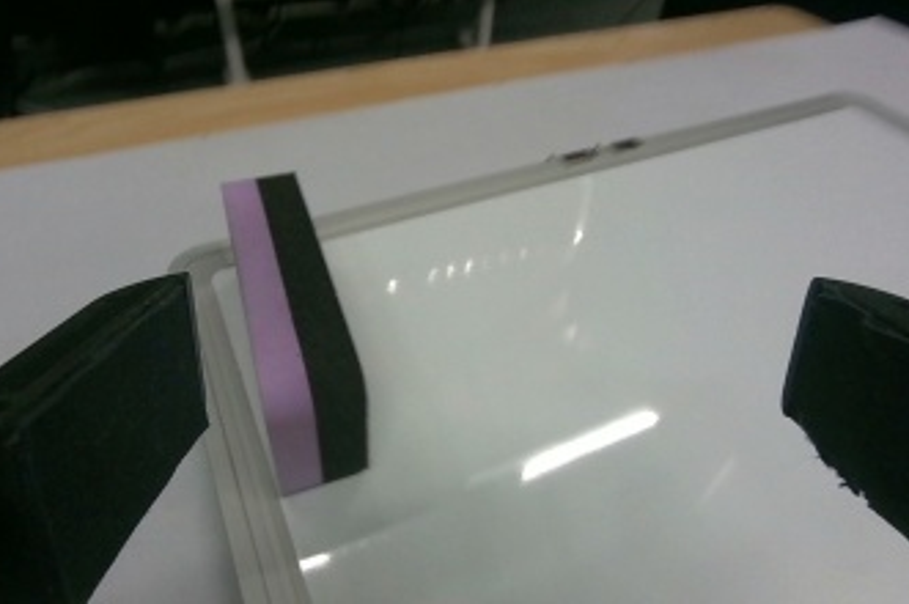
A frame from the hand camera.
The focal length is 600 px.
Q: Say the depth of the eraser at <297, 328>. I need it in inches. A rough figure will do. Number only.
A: 7
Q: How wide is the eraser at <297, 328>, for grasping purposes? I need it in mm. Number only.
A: 25
